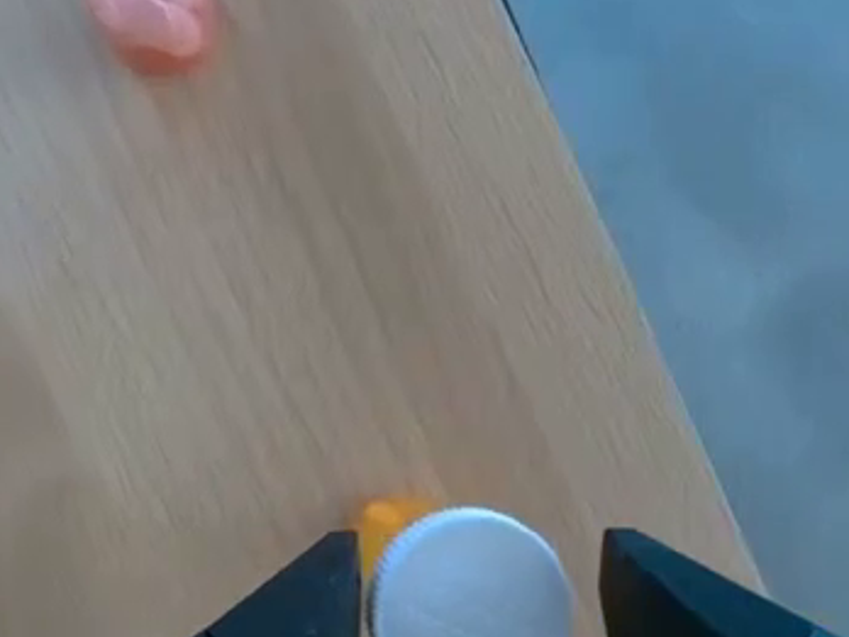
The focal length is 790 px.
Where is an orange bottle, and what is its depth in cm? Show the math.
Location: (462, 606)
Edge pixels: (369, 606), (572, 606)
Apparent size = 572 - 369 = 203 px
Actual size: about 2.6 cm
Depth = focal length * actual size / apparent size = 790 * 2.6 / 203 = 10.1 cm
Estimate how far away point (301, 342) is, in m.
0.16
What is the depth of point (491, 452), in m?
0.16
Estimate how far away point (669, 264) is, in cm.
122.7
